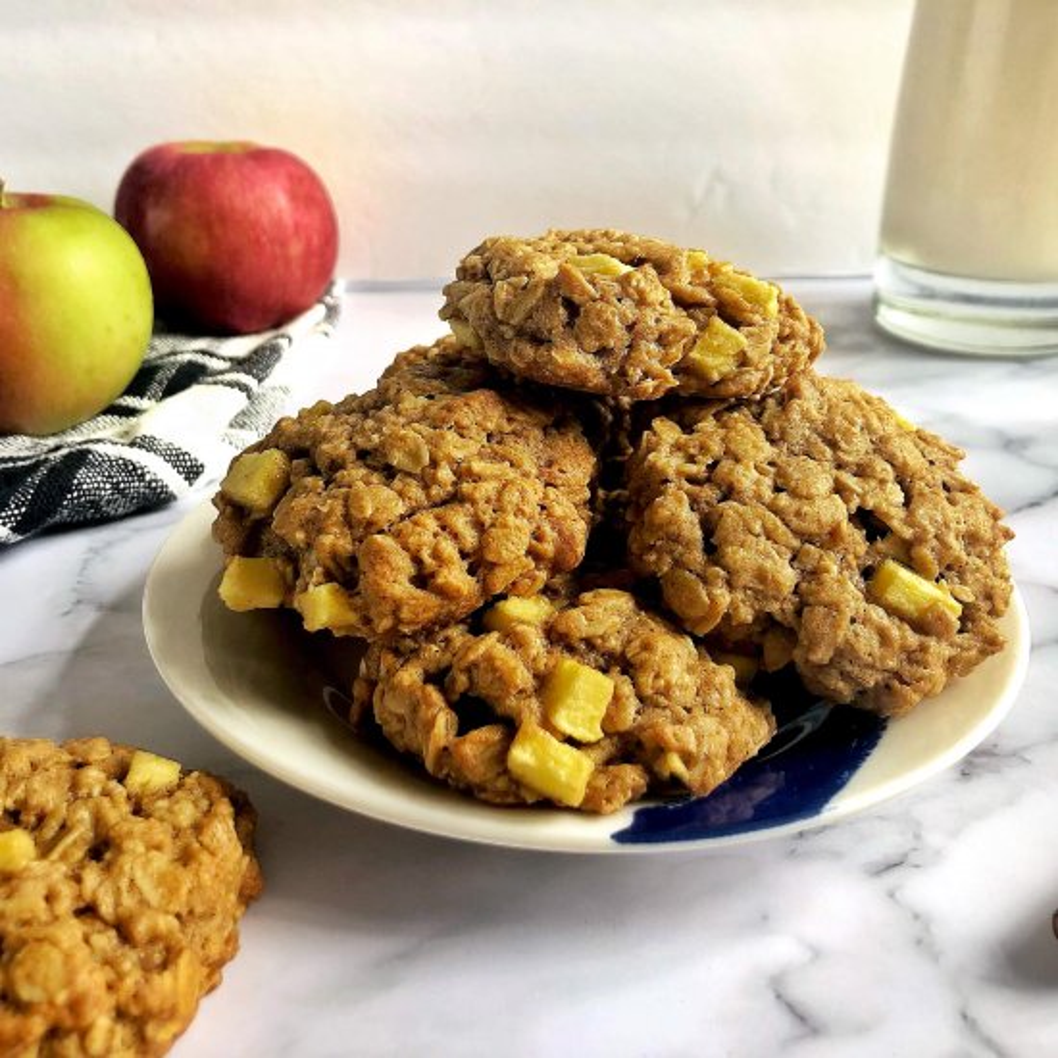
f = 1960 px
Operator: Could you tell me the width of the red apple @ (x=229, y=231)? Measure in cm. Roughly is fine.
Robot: 7
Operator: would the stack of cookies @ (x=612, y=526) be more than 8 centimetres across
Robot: Yes
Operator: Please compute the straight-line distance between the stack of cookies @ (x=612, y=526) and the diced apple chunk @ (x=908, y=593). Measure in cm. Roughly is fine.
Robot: 6
